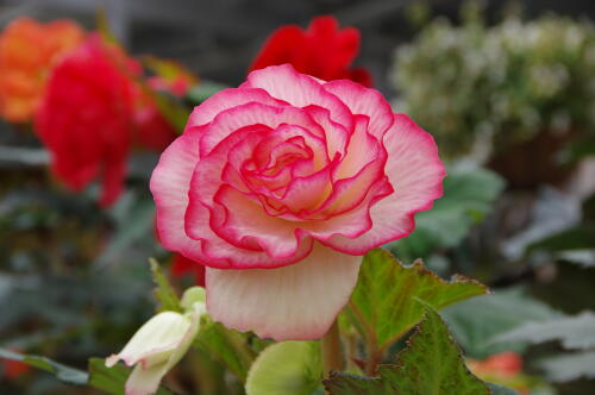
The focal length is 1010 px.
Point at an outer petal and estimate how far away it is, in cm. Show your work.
Position in the image: (285, 295)
Edges: (207, 308), (355, 283)
Apparent size = √((355 − 207)² + (308 − 283)²) = 150 px
True size ≈ 5.8 cm
Depth = focal length × true size ÷ apparent size = 1010 × 5.8 ÷ 150 = 39.1 cm
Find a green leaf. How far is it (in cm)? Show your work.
Position in the image: (398, 296)
Edges: (346, 309), (486, 287)
Apparent size = √((486 − 346)² + (309 − 287)²) = 142 px
True size ≈ 6.3 cm
Depth = focal length × true size ÷ apparent size = 1010 × 6.3 ÷ 142 = 44.8 cm
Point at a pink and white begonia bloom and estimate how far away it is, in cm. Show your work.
Position in the image: (292, 195)
Edges: (196, 262), (404, 114)
Apparent size = √((404 − 196)² + (262 − 114)²) = 255 px
True size ≈ 10.1 cm
Depth = focal length × true size ÷ apparent size = 1010 × 10.1 ÷ 255 = 40.0 cm
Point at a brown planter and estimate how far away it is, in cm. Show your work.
Position in the image: (534, 161)
Edges: (494, 170), (577, 135)
Apparent size = √((577 − 494)² + (170 − 135)²) = 90 px
True size ≈ 13.6 cm
Depth = focal length × true size ÷ apparent size = 1010 × 13.6 ÷ 90 = 152.6 cm
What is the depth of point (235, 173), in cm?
40.4
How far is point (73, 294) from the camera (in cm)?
121.3
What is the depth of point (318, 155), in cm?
41.1
